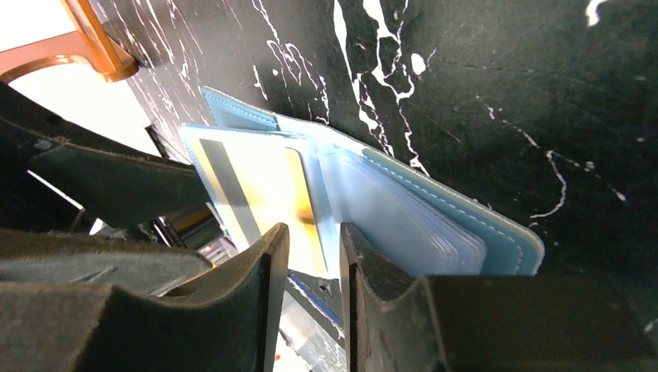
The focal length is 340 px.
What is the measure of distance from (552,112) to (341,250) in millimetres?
89

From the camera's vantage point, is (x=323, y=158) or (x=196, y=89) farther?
(x=196, y=89)

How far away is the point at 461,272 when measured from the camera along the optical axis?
9.4 cm

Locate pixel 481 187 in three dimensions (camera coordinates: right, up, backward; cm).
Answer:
(3.7, 0.0, -8.3)

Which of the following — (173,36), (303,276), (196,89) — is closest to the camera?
(173,36)

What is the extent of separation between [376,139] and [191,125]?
3.25 inches

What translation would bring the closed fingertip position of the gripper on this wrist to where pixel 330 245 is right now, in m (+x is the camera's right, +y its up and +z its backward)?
(0.008, -0.009, -0.014)

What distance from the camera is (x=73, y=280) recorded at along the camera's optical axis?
0.428 ft

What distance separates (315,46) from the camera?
0.345 ft

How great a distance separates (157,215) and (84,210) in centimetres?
4.4

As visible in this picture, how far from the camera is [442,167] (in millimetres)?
90

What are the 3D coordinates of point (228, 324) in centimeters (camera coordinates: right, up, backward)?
(-2.1, -2.8, -6.8)

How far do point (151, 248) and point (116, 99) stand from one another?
56.3 centimetres

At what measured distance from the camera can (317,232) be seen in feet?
0.527

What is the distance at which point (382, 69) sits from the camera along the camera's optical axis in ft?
0.289

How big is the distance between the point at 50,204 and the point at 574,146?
220 mm

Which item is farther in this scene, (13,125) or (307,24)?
(13,125)

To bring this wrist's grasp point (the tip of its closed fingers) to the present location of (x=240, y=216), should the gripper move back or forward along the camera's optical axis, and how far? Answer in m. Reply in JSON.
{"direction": "forward", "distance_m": 0.029}

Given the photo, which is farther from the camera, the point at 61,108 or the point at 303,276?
the point at 61,108

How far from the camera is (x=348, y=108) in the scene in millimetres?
108

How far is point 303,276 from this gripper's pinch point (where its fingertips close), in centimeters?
15.2

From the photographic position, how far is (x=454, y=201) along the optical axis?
3.54 inches

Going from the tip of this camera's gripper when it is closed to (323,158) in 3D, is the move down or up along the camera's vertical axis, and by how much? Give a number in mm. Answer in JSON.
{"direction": "up", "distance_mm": 29}

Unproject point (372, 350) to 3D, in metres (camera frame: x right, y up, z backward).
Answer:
(0.009, -0.033, -0.069)

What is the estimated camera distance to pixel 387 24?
79 millimetres

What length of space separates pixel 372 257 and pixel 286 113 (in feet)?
0.255

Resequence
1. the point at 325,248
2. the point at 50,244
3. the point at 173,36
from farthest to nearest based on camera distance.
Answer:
1. the point at 173,36
2. the point at 325,248
3. the point at 50,244
